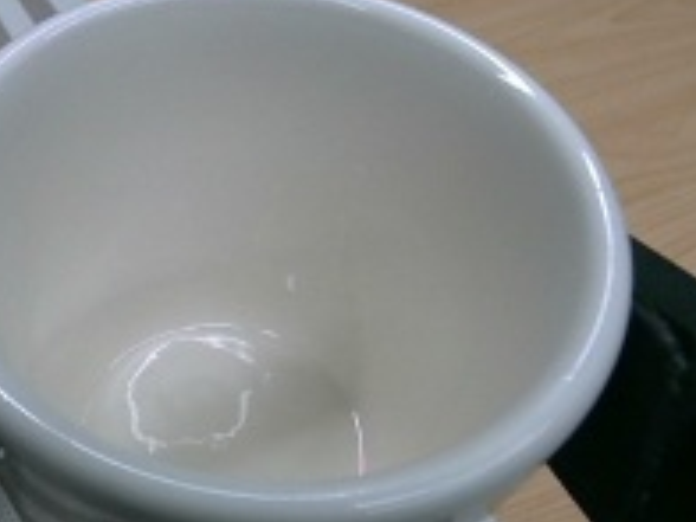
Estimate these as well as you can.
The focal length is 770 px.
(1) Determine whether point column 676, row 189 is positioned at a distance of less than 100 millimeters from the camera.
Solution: No.
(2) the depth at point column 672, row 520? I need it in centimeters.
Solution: About 8.1 centimeters from the camera.
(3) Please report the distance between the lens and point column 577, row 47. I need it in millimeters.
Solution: I'd say 340 millimeters.
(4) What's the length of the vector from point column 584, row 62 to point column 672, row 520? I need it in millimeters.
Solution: About 279 millimeters apart.
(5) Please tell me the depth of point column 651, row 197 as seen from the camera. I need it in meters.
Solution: 0.283 meters, roughly.
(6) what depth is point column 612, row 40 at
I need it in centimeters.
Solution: Depth: 34.7 centimeters.
